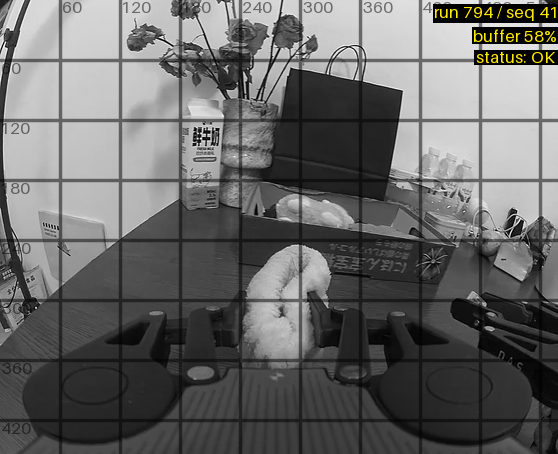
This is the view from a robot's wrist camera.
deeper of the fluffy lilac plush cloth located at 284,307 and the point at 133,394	The fluffy lilac plush cloth located at 284,307
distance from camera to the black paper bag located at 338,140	20.1 inches
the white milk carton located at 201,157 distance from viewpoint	19.6 inches
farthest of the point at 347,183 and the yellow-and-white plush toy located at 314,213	The point at 347,183
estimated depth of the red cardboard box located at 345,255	13.3 inches
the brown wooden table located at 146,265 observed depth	12.1 inches
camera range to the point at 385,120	18.8 inches
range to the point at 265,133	20.5 inches
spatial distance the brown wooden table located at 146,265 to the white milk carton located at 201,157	10.7 inches
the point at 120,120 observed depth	24.5 inches
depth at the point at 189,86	23.1 inches
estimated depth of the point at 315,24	19.9 inches
